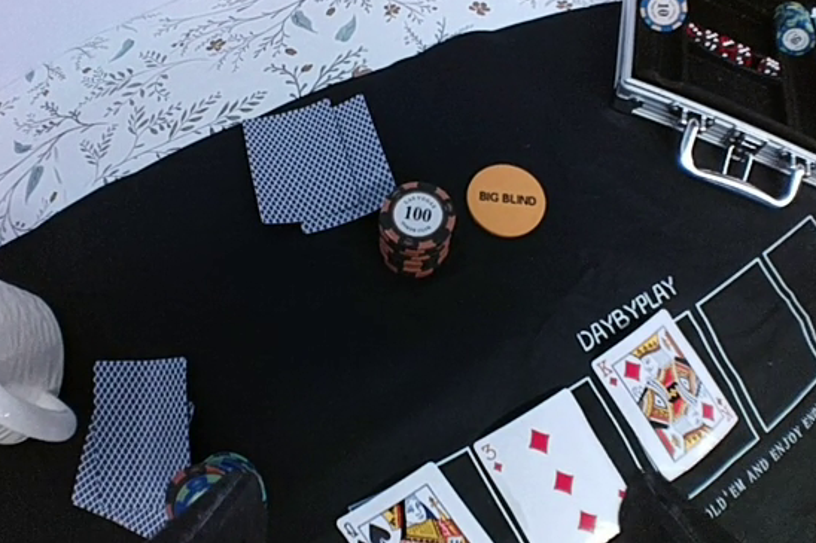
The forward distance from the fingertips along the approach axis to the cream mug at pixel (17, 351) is 9.6 cm.
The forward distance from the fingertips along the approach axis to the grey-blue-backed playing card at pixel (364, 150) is 24.3 cm.
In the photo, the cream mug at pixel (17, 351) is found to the left of the gripper.
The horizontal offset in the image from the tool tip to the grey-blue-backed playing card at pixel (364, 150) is 4.9 cm to the left.
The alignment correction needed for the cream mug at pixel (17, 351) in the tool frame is 22.8 cm to the left and 5.2 cm down.
